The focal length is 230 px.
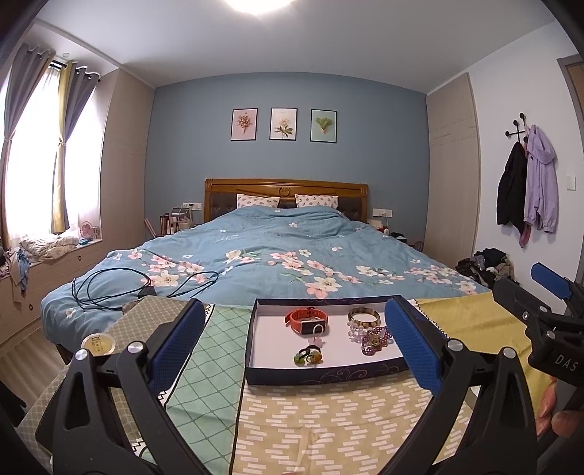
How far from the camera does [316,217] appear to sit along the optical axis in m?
2.042

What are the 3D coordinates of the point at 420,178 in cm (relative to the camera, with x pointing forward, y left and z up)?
(240.5, -155.8, 69.8)

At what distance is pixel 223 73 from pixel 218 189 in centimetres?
150.8

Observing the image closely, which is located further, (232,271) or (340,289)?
(232,271)

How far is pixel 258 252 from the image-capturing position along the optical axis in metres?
0.935

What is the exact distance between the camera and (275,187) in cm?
234.5

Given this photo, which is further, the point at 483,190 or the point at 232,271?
the point at 483,190

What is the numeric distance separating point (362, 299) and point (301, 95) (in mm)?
2519

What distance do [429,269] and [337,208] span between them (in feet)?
4.792

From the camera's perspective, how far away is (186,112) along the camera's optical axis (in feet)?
7.403

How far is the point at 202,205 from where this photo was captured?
2.450 meters

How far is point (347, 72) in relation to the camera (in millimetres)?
2095

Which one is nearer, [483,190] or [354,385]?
[354,385]

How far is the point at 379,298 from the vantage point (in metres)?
0.422

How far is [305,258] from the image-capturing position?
38.82 inches

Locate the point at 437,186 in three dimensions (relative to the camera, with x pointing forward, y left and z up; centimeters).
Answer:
(223.8, -169.1, 57.5)

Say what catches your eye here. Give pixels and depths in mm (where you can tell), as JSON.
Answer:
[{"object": "purple bead bracelet", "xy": [376, 339]}, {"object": "striped bangle", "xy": [362, 316]}, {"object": "red smart band", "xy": [307, 320]}, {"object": "black cable", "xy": [121, 289]}, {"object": "small round gold-lidded tin", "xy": [97, 344]}, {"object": "dark blue tray", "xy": [269, 351], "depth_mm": 296}]

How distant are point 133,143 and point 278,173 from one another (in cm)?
185.2
